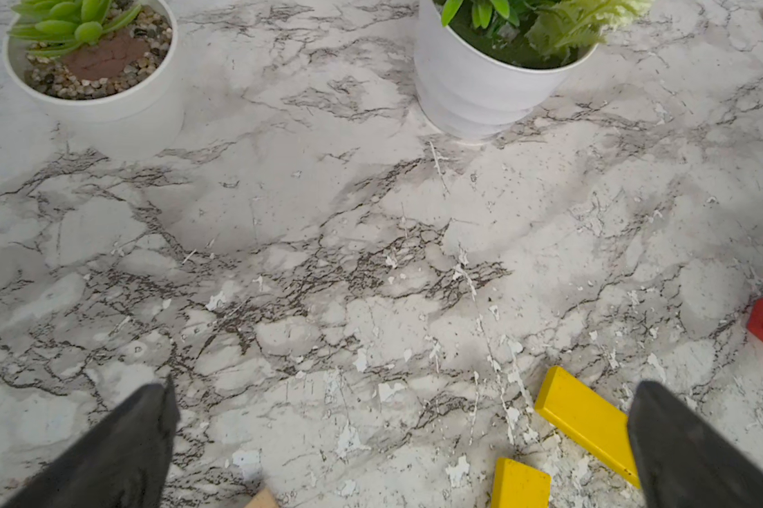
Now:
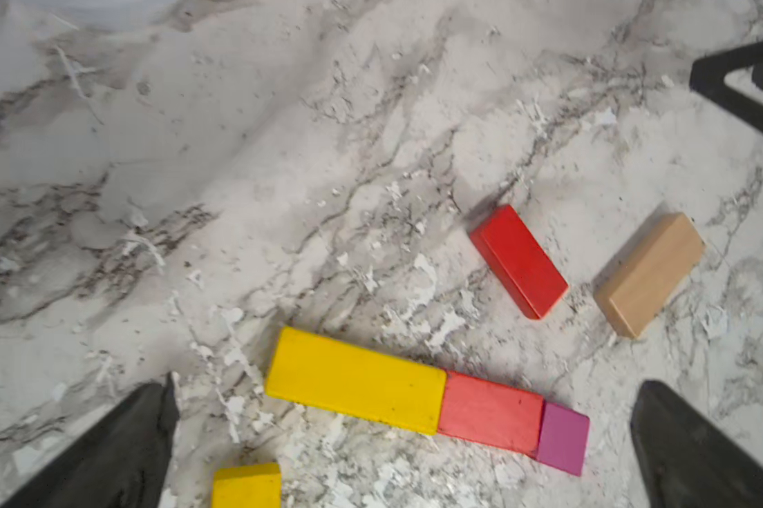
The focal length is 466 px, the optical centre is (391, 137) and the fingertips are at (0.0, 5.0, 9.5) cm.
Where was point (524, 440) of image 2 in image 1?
out of view
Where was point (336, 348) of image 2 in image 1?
[594, 396]
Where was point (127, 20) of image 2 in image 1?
[470, 134]
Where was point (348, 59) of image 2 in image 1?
[603, 193]
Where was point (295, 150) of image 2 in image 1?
[563, 245]
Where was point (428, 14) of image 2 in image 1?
[661, 176]
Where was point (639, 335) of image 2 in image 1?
out of view
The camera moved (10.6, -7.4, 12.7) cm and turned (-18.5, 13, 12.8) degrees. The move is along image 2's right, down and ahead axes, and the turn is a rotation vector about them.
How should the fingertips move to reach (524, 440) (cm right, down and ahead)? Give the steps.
Same point in image 1: out of view, so can't triangulate
Depth by eye ≈ 25.5 cm
Right of the camera ≈ 7.2 cm
Down from the camera ≈ 15.5 cm
From the fingertips = (right, down, depth) - fingertips = (7.2, 15.5, 25.5) - (0.0, 5.0, 9.5) = (7.2, 10.5, 16.0) cm
Between the fingers? no
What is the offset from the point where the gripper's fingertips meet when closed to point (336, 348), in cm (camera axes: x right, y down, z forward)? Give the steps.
Same point in image 1: (594, 396)
Lens distortion: small
Corrected for the turn = (594, 396) rotated by (18.5, -13, -12.8) degrees = (492, 183)
Disparity in y = 183 - 348 = -165 px
Pixels from centre = 183 - 137 = 46 px
Depth = (focal length · move down - pixels from centre · move ahead) / disparity = (466 · (-7.4) - 46 · 12.7) / (-165) = (-3448.4 - 584.2) / (-165) = -4032.6 / (-165) = 24.4 cm
Right of the camera ≈ -2.9 cm
Down from the camera ≈ 10.4 cm
From the fingertips = (right, down, depth) - fingertips = (-2.9, 10.4, 24.4) - (0.0, 5.0, 9.5) = (-2.9, 5.4, 14.9) cm
Between the fingers? no
